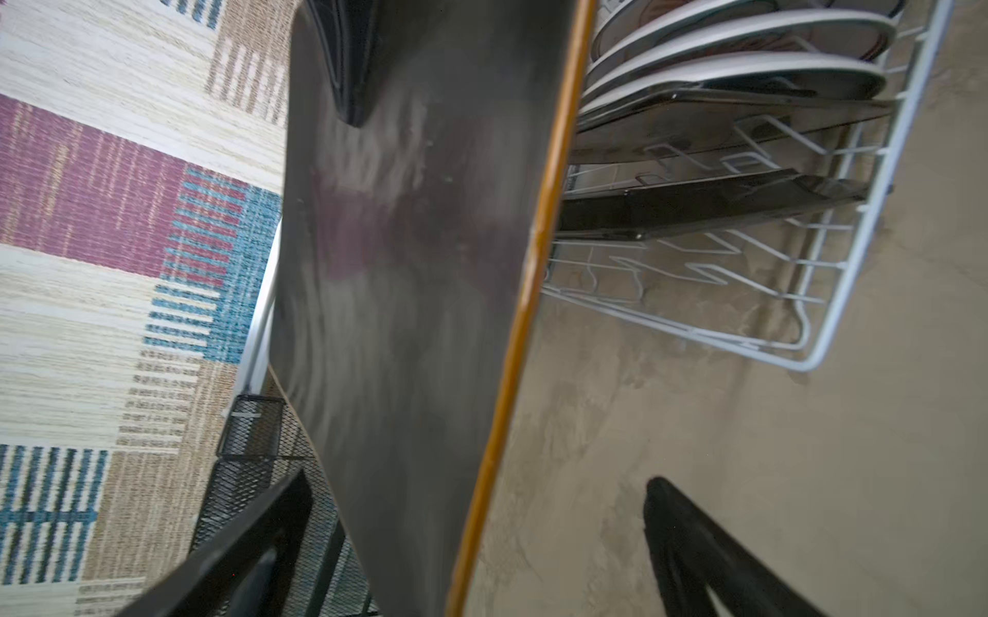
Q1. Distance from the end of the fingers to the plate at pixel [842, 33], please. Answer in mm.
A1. Approximately 282 mm

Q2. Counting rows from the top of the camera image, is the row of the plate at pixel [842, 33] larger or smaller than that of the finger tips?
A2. Smaller

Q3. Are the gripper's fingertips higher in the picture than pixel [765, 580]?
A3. Yes

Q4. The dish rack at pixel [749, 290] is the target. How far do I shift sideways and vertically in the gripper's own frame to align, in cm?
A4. Right by 23.6 cm, down by 4.0 cm

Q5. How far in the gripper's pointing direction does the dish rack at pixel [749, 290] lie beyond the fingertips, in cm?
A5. Approximately 20.8 cm

